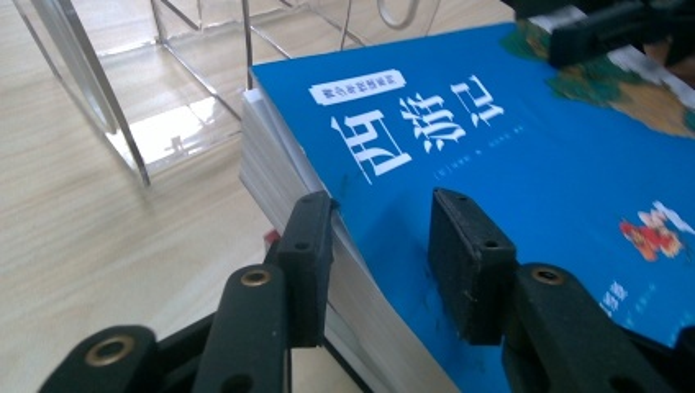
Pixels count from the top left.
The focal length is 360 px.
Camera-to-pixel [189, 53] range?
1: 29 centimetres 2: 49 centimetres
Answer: 1: 29 centimetres
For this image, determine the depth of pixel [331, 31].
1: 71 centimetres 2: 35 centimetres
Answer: 2: 35 centimetres
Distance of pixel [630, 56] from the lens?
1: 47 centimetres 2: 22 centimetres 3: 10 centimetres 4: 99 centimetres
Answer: 2: 22 centimetres
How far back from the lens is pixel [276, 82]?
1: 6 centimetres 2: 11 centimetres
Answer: 2: 11 centimetres
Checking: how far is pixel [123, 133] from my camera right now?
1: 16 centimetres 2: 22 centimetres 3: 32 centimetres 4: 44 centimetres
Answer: 1: 16 centimetres
